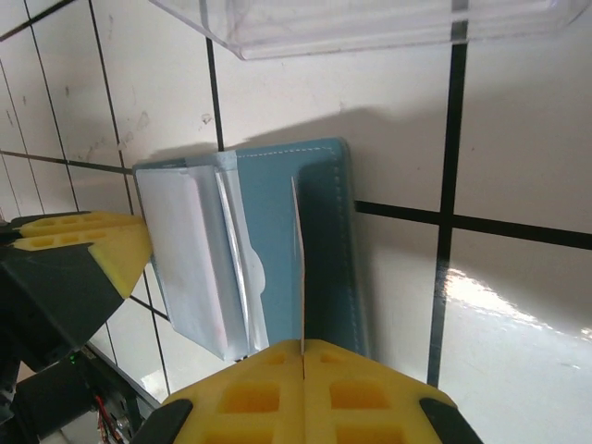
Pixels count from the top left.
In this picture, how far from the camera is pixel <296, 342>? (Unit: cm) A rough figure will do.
9 cm
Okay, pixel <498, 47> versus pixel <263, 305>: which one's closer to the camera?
pixel <498, 47>
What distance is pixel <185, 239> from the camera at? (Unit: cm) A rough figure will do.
18 cm
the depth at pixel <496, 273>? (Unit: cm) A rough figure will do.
10 cm
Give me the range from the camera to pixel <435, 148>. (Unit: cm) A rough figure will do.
10 cm
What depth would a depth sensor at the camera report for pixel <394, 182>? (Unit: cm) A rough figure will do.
11 cm
